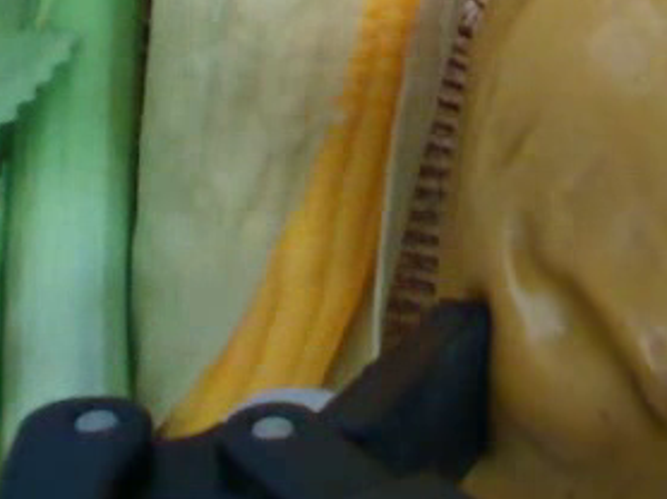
**So is the vegetable at 651,212 further from the camera than 40 cm, would you say? Answer yes or no.**
No

**Which is farther away in this picture, the surface at 250,416 or the surface at 481,161? Tell me briefly.**
The surface at 481,161 is further away.

**Distance of the surface at 332,193 from the lens? Tell me briefly.**
About 23.9 cm from the camera.

**How far off is the surface at 231,133 from whoever took this picture? Tell me briefly.**
Roughly 23.7 cm.

**Depth ordering question: the surface at 274,358 in front of the surface at 569,99 relative to the camera? Answer yes or no.**
No

